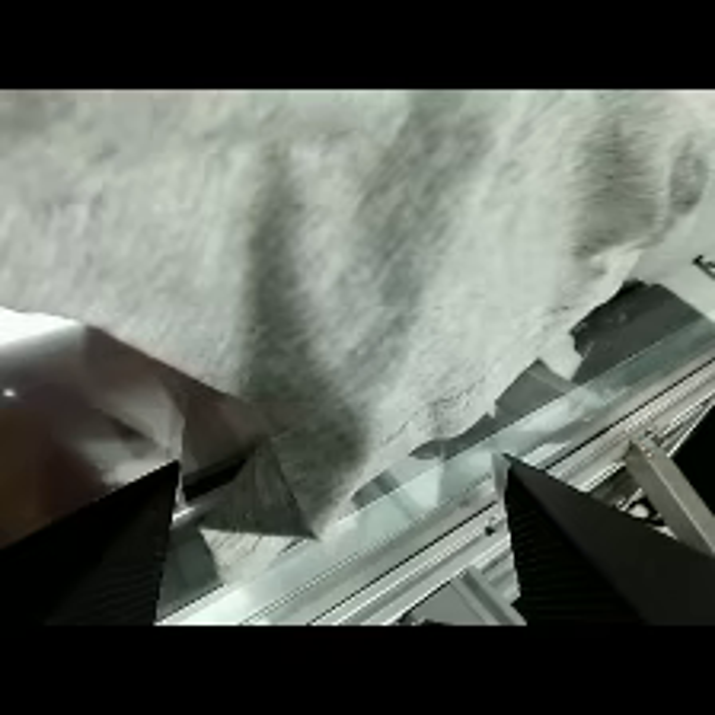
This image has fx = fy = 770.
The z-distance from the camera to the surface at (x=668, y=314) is 402 mm.
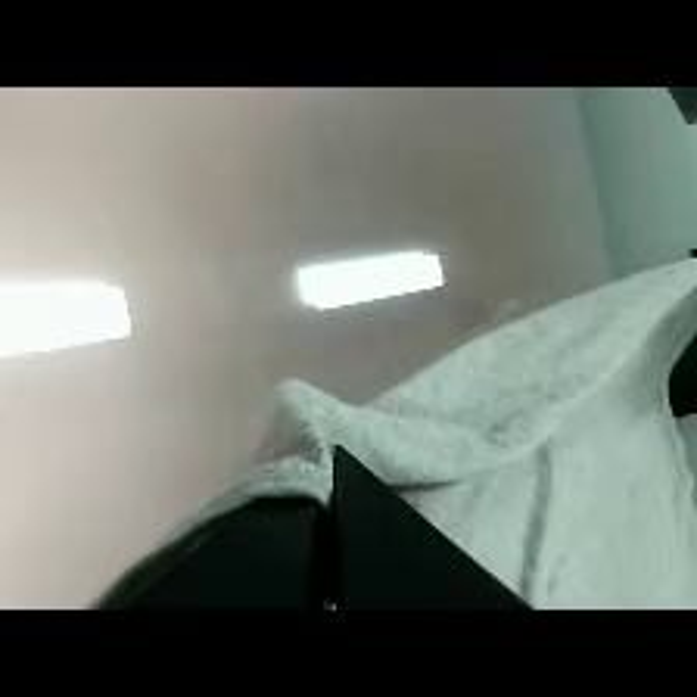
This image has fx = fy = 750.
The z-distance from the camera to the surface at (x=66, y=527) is 221 mm.
